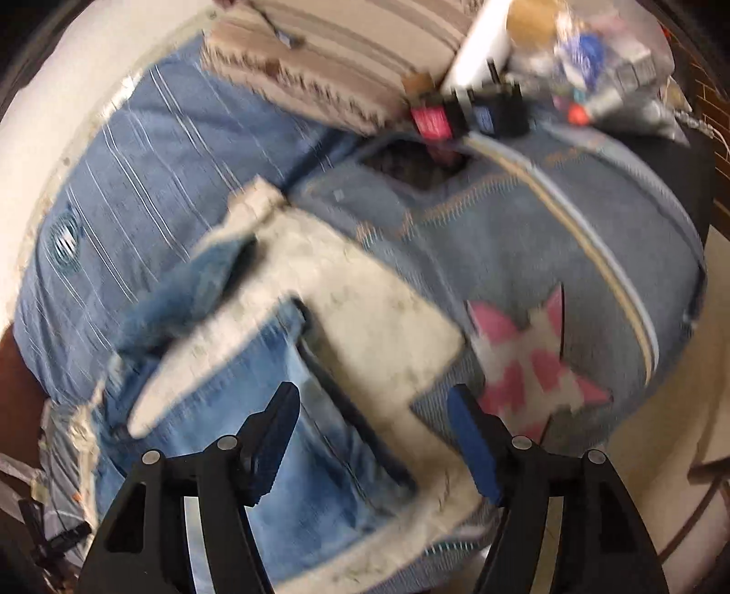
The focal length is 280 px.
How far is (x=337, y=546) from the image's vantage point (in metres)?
0.11

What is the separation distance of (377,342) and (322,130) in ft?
1.21

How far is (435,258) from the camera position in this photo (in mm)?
170

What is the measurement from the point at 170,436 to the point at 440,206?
287 mm

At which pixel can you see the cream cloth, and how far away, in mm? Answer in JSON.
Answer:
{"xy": [365, 329], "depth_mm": 166}

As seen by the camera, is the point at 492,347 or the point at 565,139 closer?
the point at 492,347

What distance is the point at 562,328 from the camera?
0.12 metres

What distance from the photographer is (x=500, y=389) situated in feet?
0.39

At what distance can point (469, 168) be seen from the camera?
0.677ft

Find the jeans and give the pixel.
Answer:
[289,458]

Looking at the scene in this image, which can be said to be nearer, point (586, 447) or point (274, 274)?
point (586, 447)

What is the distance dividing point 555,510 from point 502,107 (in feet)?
0.99

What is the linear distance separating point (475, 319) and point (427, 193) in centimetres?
11.6

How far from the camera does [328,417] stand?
0.14m

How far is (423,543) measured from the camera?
0.10 m

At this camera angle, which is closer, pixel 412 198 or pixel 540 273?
pixel 540 273

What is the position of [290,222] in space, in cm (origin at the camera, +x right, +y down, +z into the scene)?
(-8.1, -9.1, 27.7)

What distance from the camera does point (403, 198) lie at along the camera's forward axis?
0.21 metres

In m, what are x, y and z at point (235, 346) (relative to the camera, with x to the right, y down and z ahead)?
(-0.106, 0.029, 0.206)
